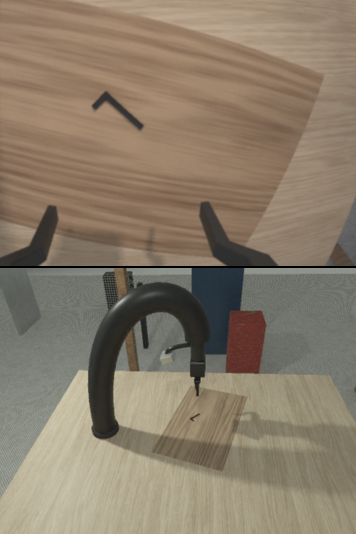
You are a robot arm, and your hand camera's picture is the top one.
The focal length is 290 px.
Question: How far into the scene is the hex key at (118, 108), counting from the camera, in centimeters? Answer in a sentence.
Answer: The depth of the hex key at (118, 108) is 23.1 cm.

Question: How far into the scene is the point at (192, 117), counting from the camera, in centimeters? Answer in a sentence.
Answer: The depth of the point at (192, 117) is 25.1 cm.

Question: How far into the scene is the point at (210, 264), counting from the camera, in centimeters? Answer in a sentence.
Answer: The depth of the point at (210, 264) is 33.3 cm.

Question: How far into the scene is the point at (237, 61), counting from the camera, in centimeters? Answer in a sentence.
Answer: The depth of the point at (237, 61) is 23.8 cm.

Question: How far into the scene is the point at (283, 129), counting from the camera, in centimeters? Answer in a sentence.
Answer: The depth of the point at (283, 129) is 27.3 cm.

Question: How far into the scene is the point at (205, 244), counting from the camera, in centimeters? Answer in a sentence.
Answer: The depth of the point at (205, 244) is 31.6 cm.

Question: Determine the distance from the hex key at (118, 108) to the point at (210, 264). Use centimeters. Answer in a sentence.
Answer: The hex key at (118, 108) and the point at (210, 264) sit about 22.5 cm from each other.

